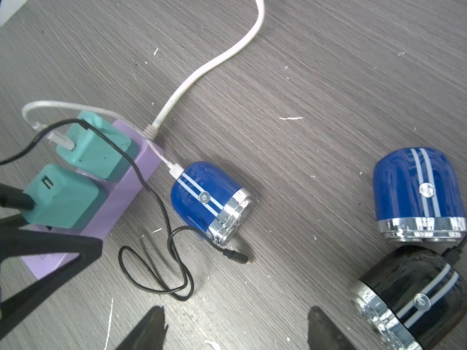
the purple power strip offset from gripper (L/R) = Left 0.122 metres.
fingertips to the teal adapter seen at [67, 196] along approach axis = 0.089 metres.
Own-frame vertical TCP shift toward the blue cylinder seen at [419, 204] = Up.
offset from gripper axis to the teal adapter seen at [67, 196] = Left 0.142 metres, then up 0.009 metres.
